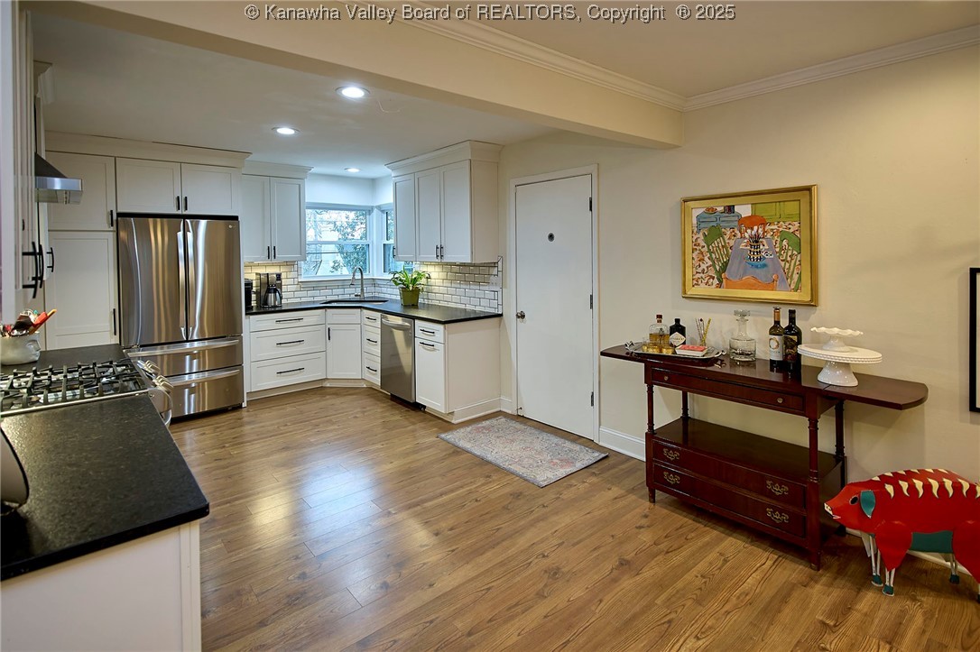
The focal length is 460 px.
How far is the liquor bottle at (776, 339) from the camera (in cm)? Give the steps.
Edges: (776, 306), (775, 372)
Physical span ≈ 33.5 cm
Span in the image = sqrt((776 - 775)^2 + (372 - 306)^2) = 66 px
Distance = focal length * physical span / span in the image = 460 * 33.5 / 66 = 233.5 cm
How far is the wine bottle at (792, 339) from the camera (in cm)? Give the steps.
Edges: (793, 309), (793, 378)
Physical span ≈ 34.7 cm
Span in the image = 378 - 309 = 69 px
Distance = focal length * physical span / span in the image = 460 * 34.7 / 69 = 231.3 cm
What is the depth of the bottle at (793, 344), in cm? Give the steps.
Edges: (792, 308), (792, 377)
Physical span ≈ 34.4 cm
Span in the image = 377 - 308 = 69 px
Distance = focal length * physical span / span in the image = 460 * 34.4 / 69 = 229.3 cm
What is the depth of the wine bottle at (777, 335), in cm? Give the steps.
Edges: (776, 306), (775, 372)
Physical span ≈ 33.7 cm
Span in the image = sqrt((776 - 775)^2 + (372 - 306)^2) = 66 px
Distance = focal length * physical span / span in the image = 460 * 33.7 / 66 = 234.9 cm
